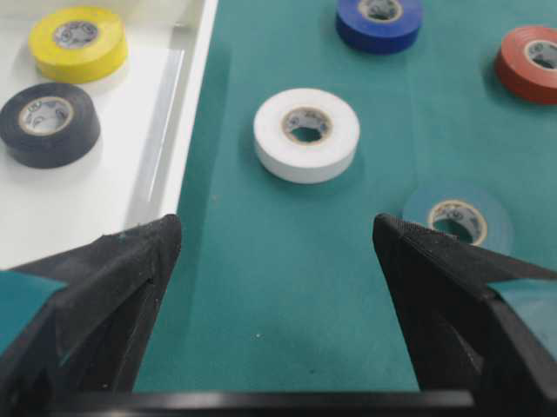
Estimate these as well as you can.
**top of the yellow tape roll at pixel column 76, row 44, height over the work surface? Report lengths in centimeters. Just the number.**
2.3

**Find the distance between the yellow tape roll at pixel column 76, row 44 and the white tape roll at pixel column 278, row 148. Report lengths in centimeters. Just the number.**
18.9

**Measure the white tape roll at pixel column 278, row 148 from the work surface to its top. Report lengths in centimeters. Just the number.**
1.9

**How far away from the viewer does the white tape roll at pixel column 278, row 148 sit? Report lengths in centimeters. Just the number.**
38.7

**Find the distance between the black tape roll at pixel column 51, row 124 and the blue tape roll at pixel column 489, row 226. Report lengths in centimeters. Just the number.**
31.5

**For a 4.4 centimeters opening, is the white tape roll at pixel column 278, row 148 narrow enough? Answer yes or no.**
No.

